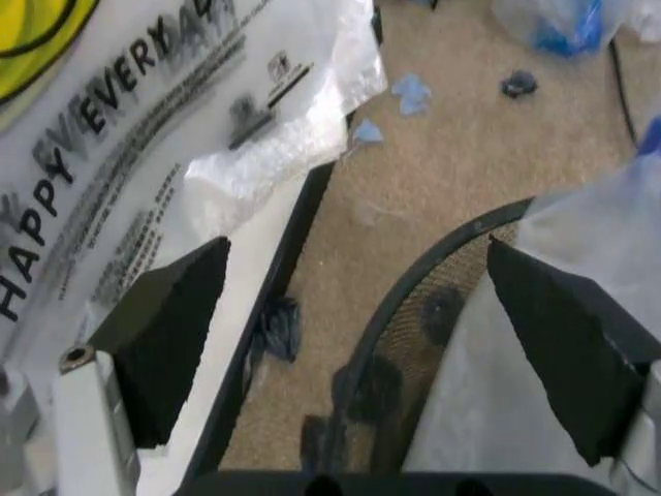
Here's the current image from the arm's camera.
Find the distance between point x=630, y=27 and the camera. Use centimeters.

52.4 centimeters

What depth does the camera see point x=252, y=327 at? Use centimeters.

42.9 centimeters

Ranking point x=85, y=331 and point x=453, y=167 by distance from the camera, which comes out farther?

point x=453, y=167

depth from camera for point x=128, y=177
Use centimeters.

21.3 centimeters

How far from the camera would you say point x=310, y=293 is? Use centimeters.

47.9 centimeters

